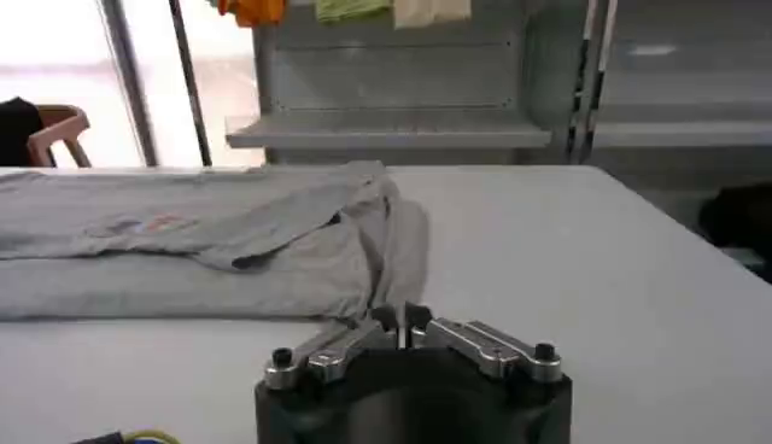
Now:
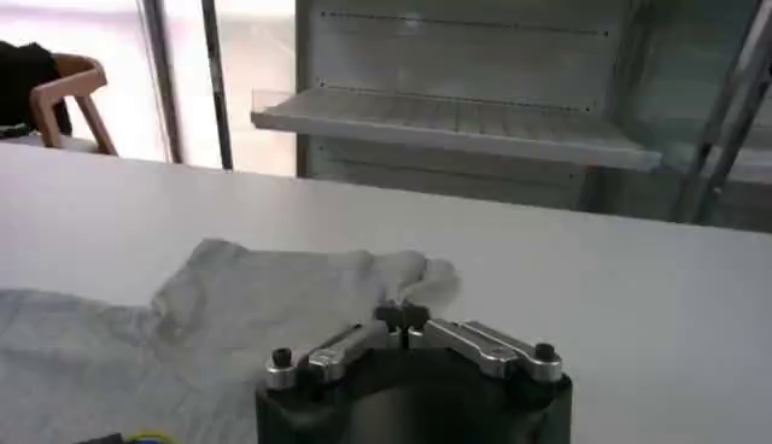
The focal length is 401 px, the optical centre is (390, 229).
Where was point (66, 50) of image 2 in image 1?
[48, 101]
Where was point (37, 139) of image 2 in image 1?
hidden
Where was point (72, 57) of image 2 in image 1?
[54, 106]
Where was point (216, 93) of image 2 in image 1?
[196, 122]
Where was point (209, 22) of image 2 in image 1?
[187, 68]
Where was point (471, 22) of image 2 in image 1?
[400, 44]
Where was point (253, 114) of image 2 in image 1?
[228, 136]
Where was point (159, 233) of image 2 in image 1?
[187, 198]
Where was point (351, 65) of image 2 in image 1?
[306, 89]
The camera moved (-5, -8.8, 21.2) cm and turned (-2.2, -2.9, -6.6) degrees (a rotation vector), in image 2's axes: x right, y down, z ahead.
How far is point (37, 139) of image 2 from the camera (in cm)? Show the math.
Same point in image 1: hidden, so can't triangulate
Depth ≈ 138.9 cm
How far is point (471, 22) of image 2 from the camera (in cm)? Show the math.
Same point in image 1: (400, 44)
Lens distortion: small
Corrected for the turn = (400, 44) rotated by (2.2, 2.9, 6.6) degrees = (443, 28)
Shift in x = 443 − 471 = -28 px
Pixels from centre = 443 − 390 = 53 px
Depth = (focal length × move right − pixels from centre × move ahead) / shift = (401 × (-5) − 53 × 21.2) / (-28) = (-2005 − 1123.6) / (-28) = -3128.6 / (-28) = 111.7 cm
